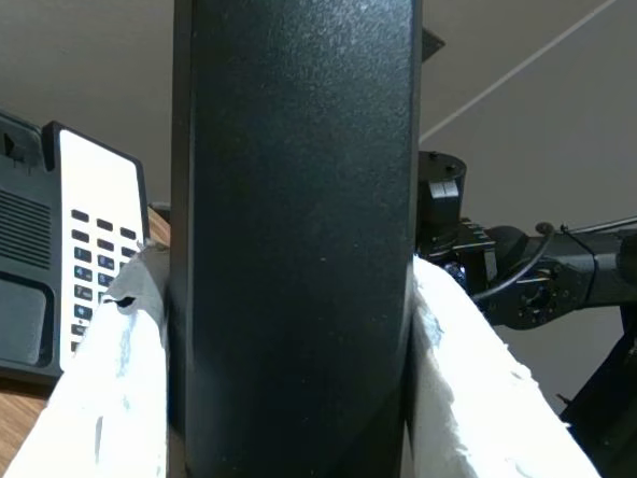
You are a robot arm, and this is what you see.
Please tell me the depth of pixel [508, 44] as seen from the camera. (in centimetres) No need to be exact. I'd say 101 cm.
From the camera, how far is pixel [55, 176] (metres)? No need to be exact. 0.51 m or so.
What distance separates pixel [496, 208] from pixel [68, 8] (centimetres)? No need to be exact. ~70 cm
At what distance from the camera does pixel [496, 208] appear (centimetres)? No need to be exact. About 108 cm.
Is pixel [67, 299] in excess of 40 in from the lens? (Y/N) N
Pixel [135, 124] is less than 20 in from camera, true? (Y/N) N
